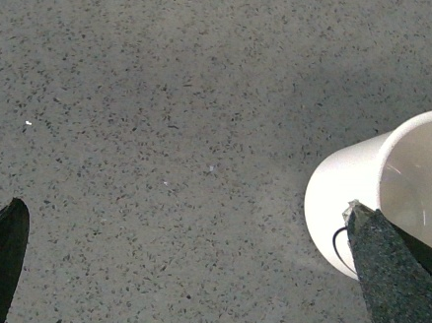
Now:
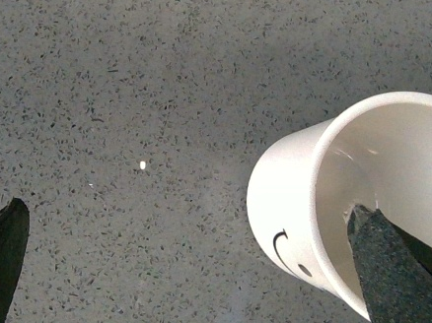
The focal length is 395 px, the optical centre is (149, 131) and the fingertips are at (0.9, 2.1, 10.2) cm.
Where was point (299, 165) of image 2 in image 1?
[360, 168]
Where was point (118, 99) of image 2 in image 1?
[191, 110]
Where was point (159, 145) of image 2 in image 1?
[226, 151]
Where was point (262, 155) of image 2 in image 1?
[318, 165]
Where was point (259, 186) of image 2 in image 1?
[318, 191]
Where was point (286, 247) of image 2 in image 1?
[345, 244]
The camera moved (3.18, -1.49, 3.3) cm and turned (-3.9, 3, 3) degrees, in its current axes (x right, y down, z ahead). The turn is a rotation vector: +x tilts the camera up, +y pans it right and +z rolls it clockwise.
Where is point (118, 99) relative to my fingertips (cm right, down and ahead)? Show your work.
Match in image 1: (191, 110)
Lens distortion: small
Without the rotation = (191, 110) rotated by (3.9, -3, -3) degrees = (169, 81)
Shift in x = 169 - 118 = 51 px
Pixels from centre = 169 - 149 = 20 px
Depth = (focal length * move right - pixels from centre * move ahead) / shift = (395 * 3.18 - 20 * 3.3) / 51 = (1256.1 - 66) / 51 = 1190.1 / 51 = 23.3 cm
Right of the camera = (x - centre x) * depth / focal length = (118 - 149) * 23.3 / 395 = -1.8 cm
Down from the camera = (y - centre y) * depth / focal length = (99 - 131) * 23.3 / 395 = -1.9 cm
Offset = (right, down, depth) - fingertips = (-1.8, -1.9, 23.3) - (0.9, 2.1, 10.2) = (-2.7, -4.0, 13.1) cm
Is that point where the fingertips would close? no
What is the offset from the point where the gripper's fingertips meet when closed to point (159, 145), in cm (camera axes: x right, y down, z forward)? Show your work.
Match in image 1: (226, 151)
Lens distortion: small
Without the rotation = (226, 151) rotated by (3.9, -3, -3) degrees = (205, 121)
Shift in x = 205 - 159 = 46 px
Pixels from centre = 205 - 149 = 56 px
Depth = (focal length * move right - pixels from centre * move ahead) / shift = (395 * 3.18 - 56 * 3.3) / 46 = (1256.1 - 184.8) / 46 = 1071.3 / 46 = 23.3 cm
Right of the camera = (x - centre x) * depth / focal length = (159 - 149) * 23.3 / 395 = 0.6 cm
Down from the camera = (y - centre y) * depth / focal length = (145 - 131) * 23.3 / 395 = 0.8 cm
Offset = (right, down, depth) - fingertips = (0.6, 0.8, 23.3) - (0.9, 2.1, 10.2) = (-0.3, -1.3, 13.1) cm
Is that point where the fingertips would close? no
